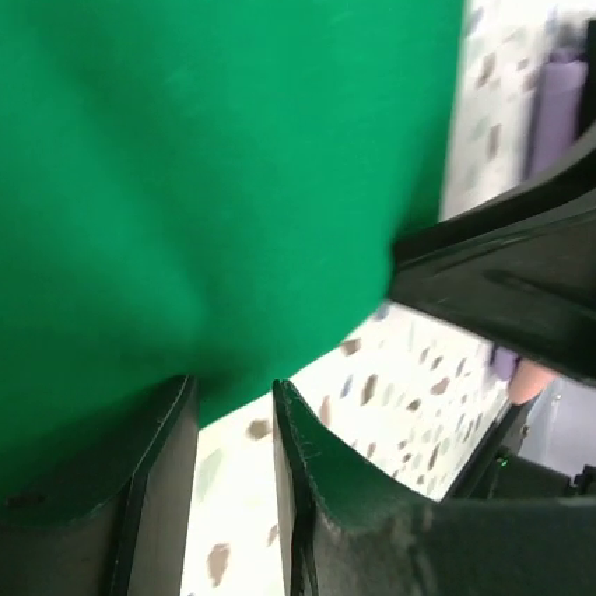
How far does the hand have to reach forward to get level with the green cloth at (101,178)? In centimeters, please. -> 0.8
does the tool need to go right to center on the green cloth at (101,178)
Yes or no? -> No
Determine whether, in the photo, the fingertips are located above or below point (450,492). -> Above
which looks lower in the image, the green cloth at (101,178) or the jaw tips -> The jaw tips
